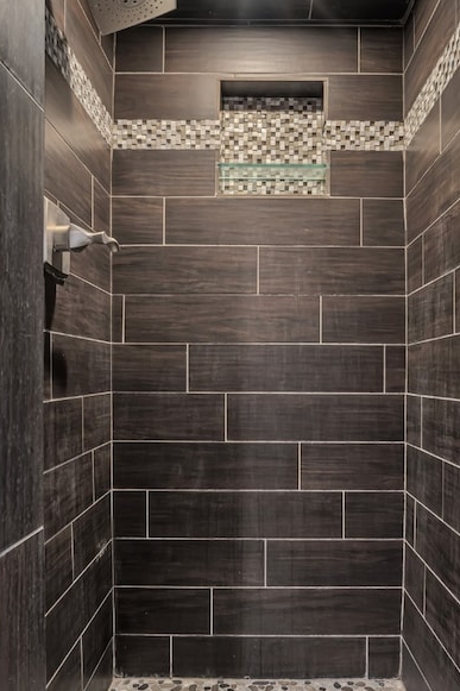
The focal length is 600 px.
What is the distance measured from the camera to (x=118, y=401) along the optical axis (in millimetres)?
2196

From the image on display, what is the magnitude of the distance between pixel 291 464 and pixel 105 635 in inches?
33.9

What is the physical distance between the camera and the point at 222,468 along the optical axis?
2177 mm

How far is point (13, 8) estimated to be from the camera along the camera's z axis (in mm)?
777

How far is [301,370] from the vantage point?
217 cm

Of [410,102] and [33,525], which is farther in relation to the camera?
[410,102]

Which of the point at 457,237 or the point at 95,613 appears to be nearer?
the point at 457,237

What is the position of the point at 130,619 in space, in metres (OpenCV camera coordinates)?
(-0.36, 0.98, 2.17)

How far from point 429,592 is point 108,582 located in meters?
1.08

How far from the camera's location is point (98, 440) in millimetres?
2020

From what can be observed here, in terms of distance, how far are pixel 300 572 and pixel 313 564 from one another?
2.2 inches

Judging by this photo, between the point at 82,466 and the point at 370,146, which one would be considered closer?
the point at 82,466

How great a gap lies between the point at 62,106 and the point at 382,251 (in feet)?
3.86

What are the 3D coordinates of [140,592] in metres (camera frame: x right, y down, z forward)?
(-0.32, 0.89, 2.17)

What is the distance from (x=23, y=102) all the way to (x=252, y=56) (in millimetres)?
1601

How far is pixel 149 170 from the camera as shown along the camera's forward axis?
7.21ft

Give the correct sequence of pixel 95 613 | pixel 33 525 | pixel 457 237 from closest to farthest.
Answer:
1. pixel 33 525
2. pixel 457 237
3. pixel 95 613

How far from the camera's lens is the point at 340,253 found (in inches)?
85.9

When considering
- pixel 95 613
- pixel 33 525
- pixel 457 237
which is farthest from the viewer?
pixel 95 613

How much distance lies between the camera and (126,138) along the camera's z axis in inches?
86.6

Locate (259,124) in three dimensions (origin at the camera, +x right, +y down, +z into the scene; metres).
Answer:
(0.11, -0.82, 2.24)

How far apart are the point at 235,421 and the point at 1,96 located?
1.58 meters

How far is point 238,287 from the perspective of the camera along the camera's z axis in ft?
7.15
